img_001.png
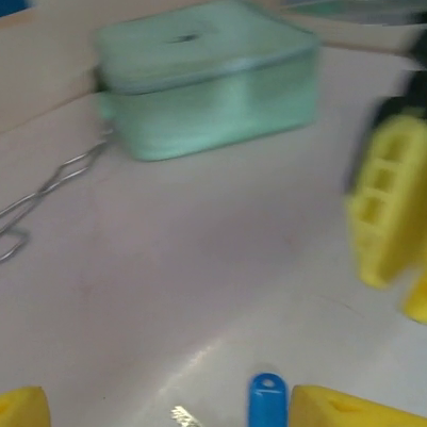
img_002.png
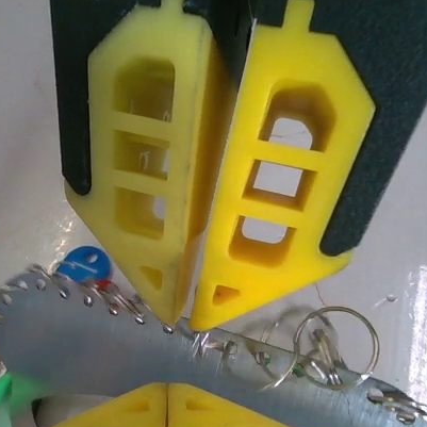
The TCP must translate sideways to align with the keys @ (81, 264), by 3.9 cm left.
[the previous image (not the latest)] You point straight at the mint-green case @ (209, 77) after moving 4.2 cm right and 4.9 cm up.
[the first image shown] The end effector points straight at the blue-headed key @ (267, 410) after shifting 5.6 cm right and 10.6 cm down.
